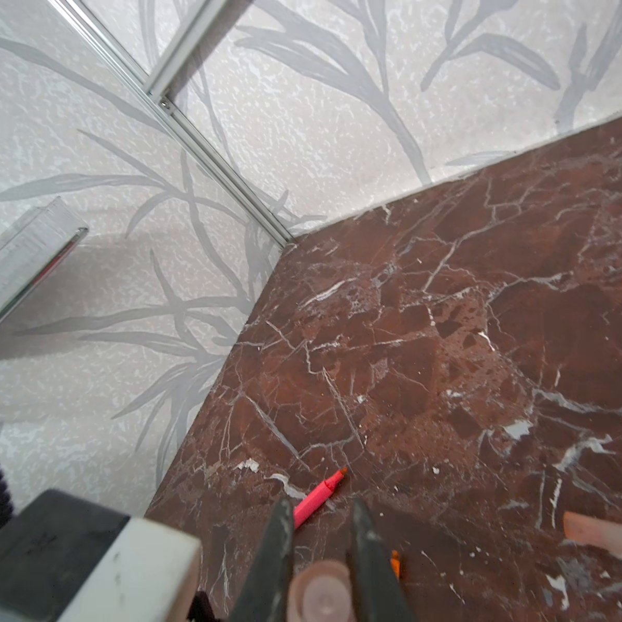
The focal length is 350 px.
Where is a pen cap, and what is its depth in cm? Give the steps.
Position in the image: (320, 594)
Endpoints: (288, 590), (351, 590)
Apparent size = 351 - 288 = 63 px
Actual size ≈ 1.1 cm
Distance from the camera = focal length * actual size / apparent size = 350 * 1.1 / 63 = 6.1 cm
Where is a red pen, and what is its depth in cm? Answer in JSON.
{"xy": [323, 491], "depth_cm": 36.5}
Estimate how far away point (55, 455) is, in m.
0.569
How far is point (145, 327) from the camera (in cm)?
67.3
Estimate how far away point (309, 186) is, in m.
0.745
